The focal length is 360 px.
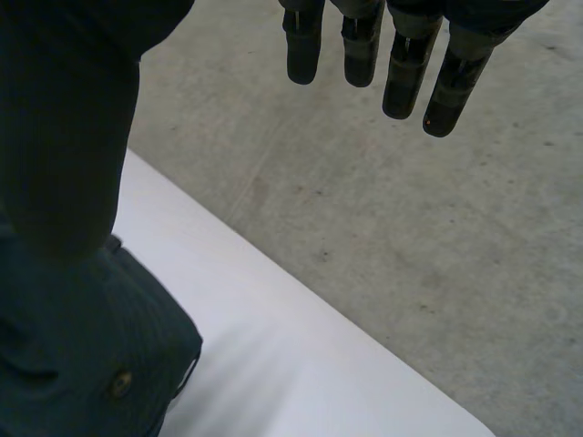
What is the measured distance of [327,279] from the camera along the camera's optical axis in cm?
70.1

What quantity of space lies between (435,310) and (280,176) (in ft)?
1.252

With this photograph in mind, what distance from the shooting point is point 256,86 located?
2.317ft

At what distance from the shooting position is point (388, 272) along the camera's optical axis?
0.662 metres

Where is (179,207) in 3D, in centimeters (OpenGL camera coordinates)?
(-21.4, 1.7, -71.1)

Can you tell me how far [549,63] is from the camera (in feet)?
1.800

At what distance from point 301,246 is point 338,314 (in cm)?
14.7

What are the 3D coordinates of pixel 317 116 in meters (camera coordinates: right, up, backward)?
(0.055, 0.187, -0.674)

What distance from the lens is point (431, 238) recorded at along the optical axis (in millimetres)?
632

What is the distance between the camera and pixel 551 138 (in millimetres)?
558

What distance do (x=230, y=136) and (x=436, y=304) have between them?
509 millimetres

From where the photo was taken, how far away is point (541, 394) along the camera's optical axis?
602 millimetres

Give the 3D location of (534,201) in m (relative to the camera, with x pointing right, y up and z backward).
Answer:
(0.398, 0.022, -0.575)

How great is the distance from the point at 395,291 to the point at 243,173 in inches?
14.73

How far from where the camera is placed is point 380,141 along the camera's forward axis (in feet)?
2.109

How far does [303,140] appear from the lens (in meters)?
0.687

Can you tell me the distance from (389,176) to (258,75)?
12.64 inches

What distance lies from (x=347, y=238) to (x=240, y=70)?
0.393 metres
